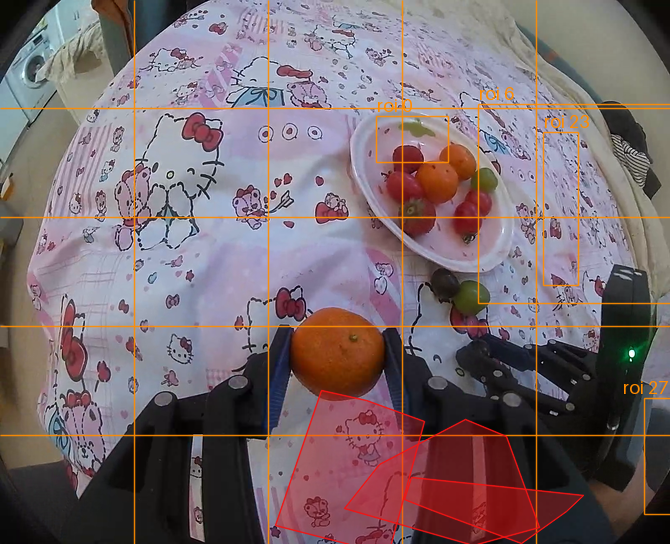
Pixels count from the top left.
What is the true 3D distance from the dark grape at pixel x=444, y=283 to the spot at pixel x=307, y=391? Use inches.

5.2

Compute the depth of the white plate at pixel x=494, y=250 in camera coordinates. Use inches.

8.8

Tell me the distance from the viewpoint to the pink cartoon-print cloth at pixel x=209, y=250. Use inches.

6.3

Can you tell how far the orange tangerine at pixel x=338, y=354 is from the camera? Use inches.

3.8

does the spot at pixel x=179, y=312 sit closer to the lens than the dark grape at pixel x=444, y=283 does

yes

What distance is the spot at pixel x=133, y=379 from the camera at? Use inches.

4.5

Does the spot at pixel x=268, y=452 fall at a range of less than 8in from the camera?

yes

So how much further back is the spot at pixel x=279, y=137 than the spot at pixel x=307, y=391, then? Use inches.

2.1

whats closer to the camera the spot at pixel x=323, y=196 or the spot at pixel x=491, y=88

spot at pixel x=323, y=196

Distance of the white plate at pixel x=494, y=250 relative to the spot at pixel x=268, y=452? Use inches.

10.3

